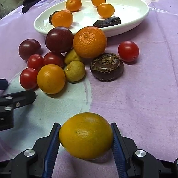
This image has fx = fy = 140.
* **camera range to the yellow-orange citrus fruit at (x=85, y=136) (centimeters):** 9
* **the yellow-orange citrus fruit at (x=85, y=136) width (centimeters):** 4
